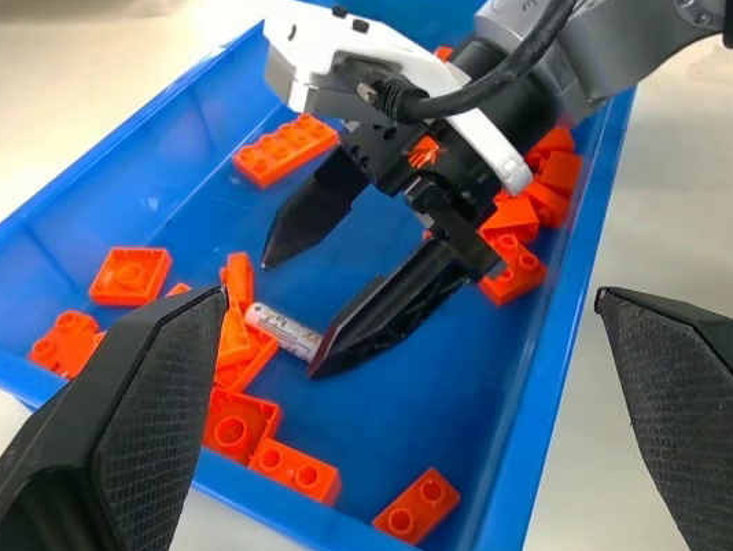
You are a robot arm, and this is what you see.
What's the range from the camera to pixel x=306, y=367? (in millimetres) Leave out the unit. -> 227
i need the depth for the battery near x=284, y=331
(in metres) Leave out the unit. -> 0.226
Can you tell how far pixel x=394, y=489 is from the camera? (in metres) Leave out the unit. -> 0.194
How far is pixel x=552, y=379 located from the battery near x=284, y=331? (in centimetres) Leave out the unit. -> 11.1
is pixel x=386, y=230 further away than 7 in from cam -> Yes
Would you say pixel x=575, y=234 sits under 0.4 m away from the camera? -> Yes
